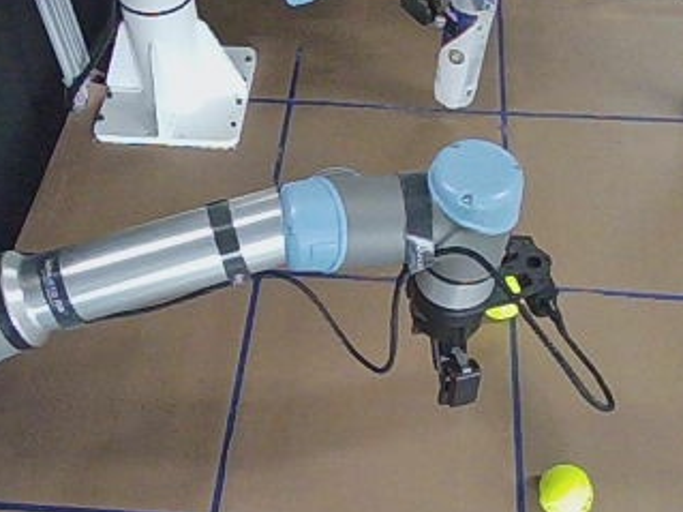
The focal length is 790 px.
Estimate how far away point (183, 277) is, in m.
0.738
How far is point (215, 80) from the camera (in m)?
1.445
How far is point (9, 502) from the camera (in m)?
1.034
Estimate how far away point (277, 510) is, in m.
1.028
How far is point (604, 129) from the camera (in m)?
1.437
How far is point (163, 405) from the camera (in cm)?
111.7
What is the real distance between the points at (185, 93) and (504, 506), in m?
0.900
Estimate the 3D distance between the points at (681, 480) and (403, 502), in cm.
37.4
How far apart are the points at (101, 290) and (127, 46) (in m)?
0.810
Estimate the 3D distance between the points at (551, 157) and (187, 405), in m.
0.763
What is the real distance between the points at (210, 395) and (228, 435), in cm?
7.1
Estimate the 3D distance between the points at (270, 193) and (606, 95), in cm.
96.8
